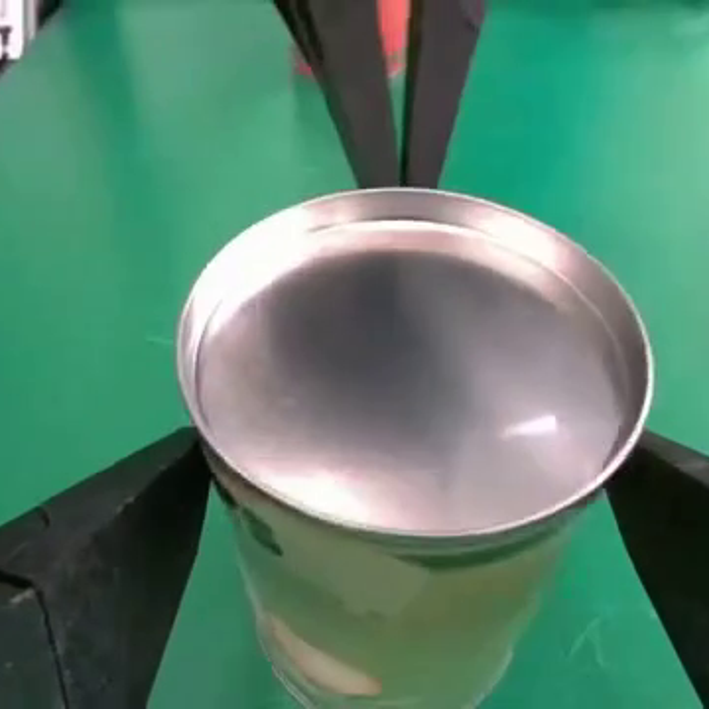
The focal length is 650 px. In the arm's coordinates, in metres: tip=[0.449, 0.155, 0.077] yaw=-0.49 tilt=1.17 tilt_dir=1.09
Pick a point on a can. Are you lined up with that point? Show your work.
Can: at (406, 589)
Spot straight below the gripper: (424, 462)
Gap right in the image ≈ -0.004 m
Gap up in the image ≈ -0.026 m
Image right, in the arm's axes = (cos(yaw), sin(yaw)) = (cos(-0.49), sin(-0.49)) = (0.882, -0.471)
Image up, in the arm's axes = (-sin(yaw), cos(yaw)) = (0.471, 0.882)
Move = gap right × image right + gap up × image up = -0.004 × (0.882, -0.471) + (-0.026) × (0.471, 0.882) = (-0.016, -0.021) m
Goal = tip + move = (0.449, 0.155) + (-0.016, -0.021) = (0.433, 0.134) m
Distance to move = √((-0.016)² + (-0.021)²) = 0.026 m
Lined up (within 0.02 m)? 0.026 ≥ 0.02, so no
